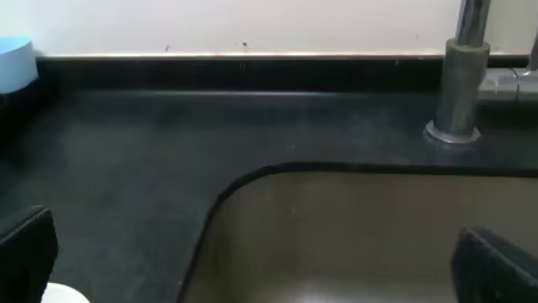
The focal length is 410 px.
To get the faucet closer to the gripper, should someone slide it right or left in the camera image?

left

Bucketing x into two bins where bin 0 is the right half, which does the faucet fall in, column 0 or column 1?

column 0

